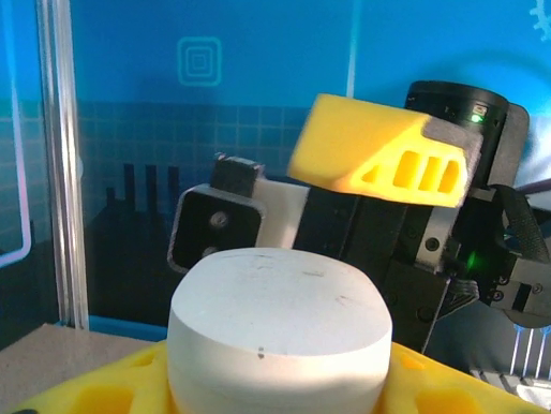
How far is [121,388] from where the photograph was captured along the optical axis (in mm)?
69

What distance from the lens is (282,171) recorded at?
685mm

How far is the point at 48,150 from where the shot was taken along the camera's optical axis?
0.729 m

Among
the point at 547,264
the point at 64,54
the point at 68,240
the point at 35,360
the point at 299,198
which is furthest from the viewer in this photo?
the point at 68,240

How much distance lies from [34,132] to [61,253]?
22.3 centimetres

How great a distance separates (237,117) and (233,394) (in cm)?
65.0

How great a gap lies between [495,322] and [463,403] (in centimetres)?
67.9

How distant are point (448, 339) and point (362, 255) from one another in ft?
1.916

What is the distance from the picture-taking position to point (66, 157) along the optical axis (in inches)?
29.05

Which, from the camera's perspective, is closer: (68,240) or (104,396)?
(104,396)

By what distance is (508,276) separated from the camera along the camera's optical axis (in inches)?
9.05

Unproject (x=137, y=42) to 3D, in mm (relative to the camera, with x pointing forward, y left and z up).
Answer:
(698, 231, 275)

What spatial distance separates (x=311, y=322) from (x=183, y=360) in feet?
0.071

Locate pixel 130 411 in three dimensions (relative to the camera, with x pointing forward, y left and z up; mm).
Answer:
(63, 22, -32)

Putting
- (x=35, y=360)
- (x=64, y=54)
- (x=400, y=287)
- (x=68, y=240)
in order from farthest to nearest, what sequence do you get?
(x=68, y=240) > (x=64, y=54) > (x=35, y=360) > (x=400, y=287)

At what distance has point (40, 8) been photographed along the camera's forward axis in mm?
685

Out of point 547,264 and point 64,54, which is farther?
point 64,54

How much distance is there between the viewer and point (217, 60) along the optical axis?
675 millimetres

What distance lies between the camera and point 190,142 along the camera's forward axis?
0.710 metres

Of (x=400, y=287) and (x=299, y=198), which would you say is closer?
(x=400, y=287)

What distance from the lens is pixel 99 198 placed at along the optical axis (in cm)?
76.9

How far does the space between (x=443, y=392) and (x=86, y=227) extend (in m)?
0.817

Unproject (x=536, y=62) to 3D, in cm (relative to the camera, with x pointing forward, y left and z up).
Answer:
(58.4, -36.3, 20.1)
